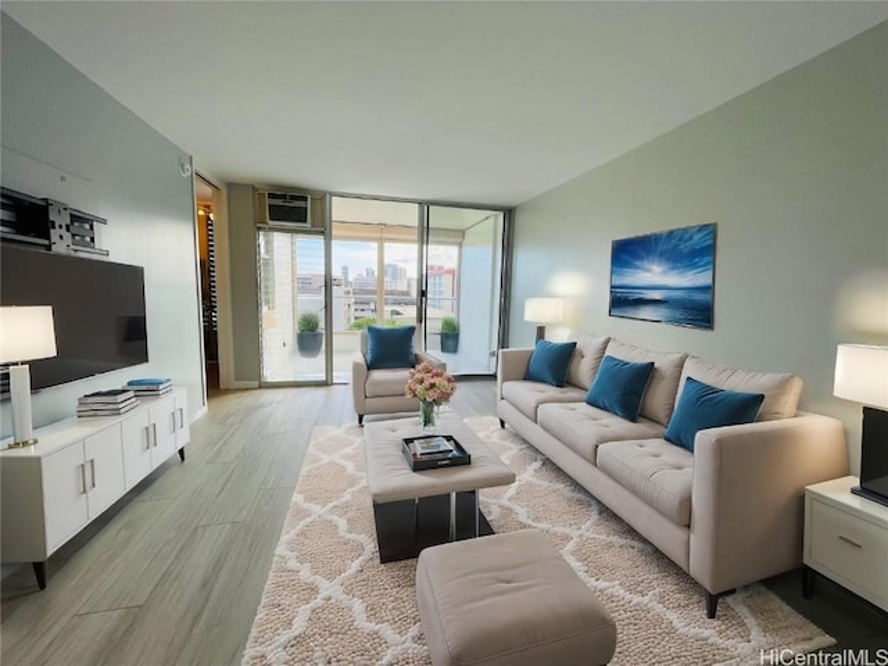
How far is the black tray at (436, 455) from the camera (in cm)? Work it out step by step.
Edge pixels: (405, 456), (465, 448)
Physical size: about 31.4 cm
Apparent size = sqrt((465 - 405)^2 + (456 - 448)^2) = 61 px
Focal length: about 400 px
Distance from the camera = focal length * physical size / apparent size = 400 * 31.4 / 61 = 205.9 cm
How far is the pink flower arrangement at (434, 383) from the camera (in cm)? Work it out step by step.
Edge pixels: (405, 386), (456, 386)
Physical size: about 30.0 cm
Apparent size = 456 - 405 = 51 px
Distance from the camera = focal length * physical size / apparent size = 400 * 30.0 / 51 = 235.3 cm
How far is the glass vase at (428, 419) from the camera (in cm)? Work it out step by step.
Edge pixels: (429, 401), (429, 433)
Physical size: about 19.8 cm
Apparent size = 433 - 401 = 32 px
Distance from the camera = focal length * physical size / apparent size = 400 * 19.8 / 32 = 247.5 cm
